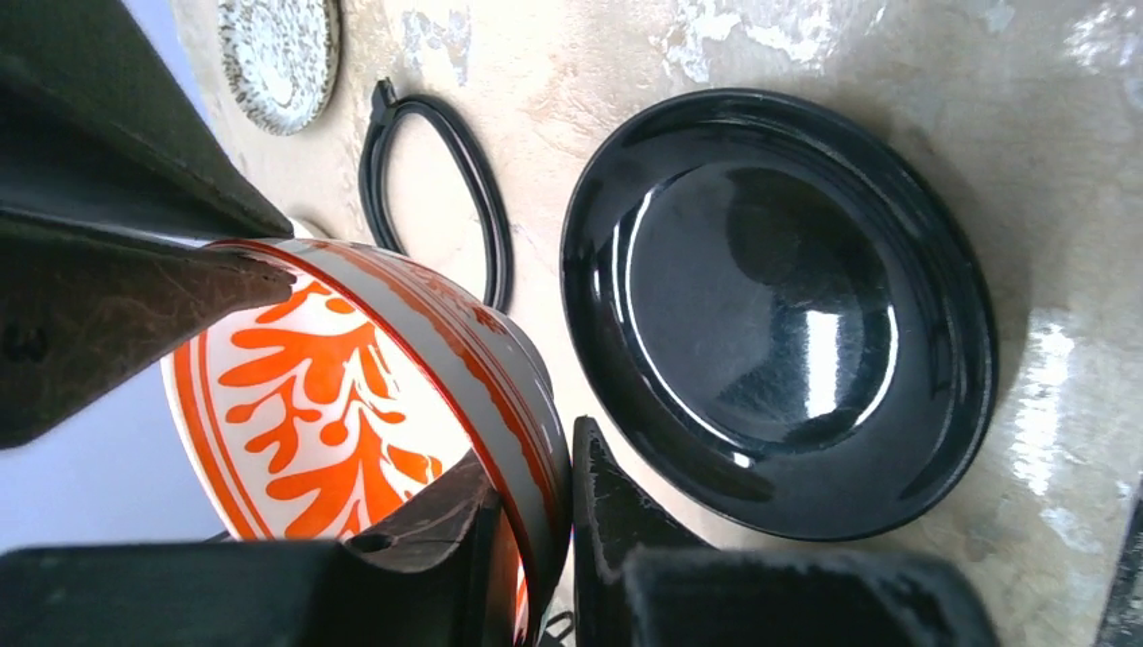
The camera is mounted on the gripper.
In reality, the black plate located at <779, 313> is 14.3 centimetres wide.
From the viewpoint of this photo, the black plate located at <779, 313> is 18.5 centimetres away.
